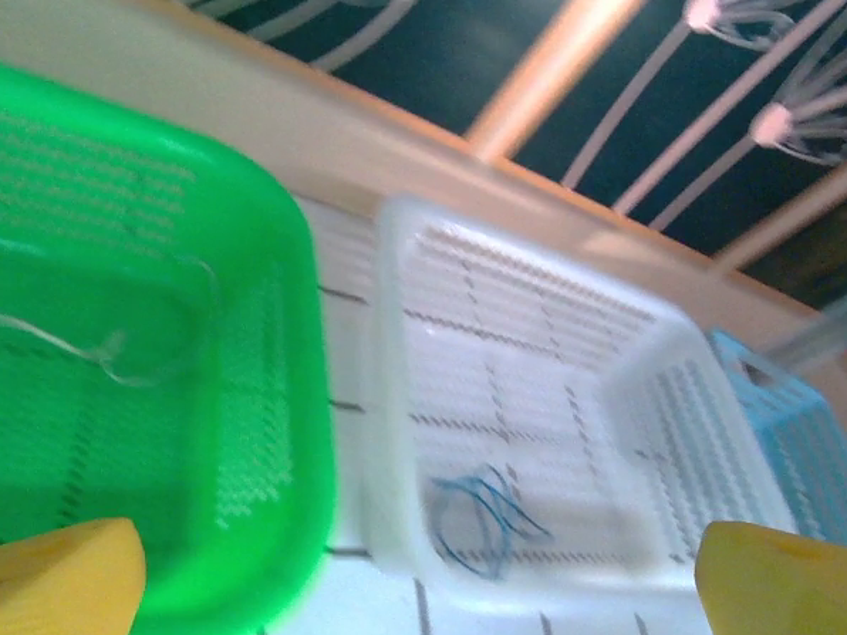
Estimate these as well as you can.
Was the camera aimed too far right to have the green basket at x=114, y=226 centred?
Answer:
yes
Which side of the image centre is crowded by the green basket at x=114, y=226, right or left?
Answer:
left
